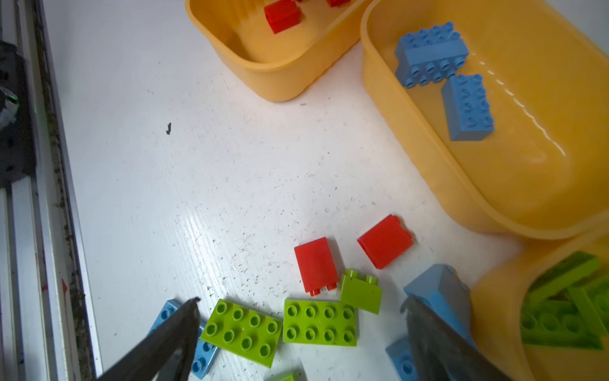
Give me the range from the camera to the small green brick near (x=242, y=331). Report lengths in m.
The camera is separated from the small green brick near (x=242, y=331) by 0.183 m.
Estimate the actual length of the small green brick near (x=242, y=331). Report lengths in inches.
The longest measurement of the small green brick near (x=242, y=331) is around 2.5 in.
